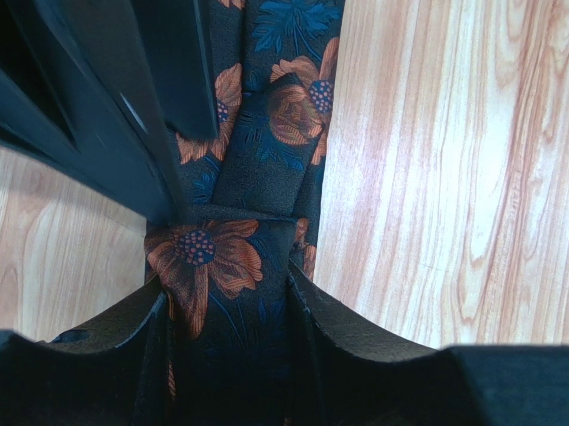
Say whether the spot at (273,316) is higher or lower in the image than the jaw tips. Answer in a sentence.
The spot at (273,316) is lower in the image.
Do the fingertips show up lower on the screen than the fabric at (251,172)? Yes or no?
Yes.
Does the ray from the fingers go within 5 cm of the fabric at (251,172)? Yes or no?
Yes.
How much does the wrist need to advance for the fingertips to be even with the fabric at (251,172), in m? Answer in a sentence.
Projected onto the approach axis, the distance from the fingertips to the fabric at (251,172) comes to 0.029 m.
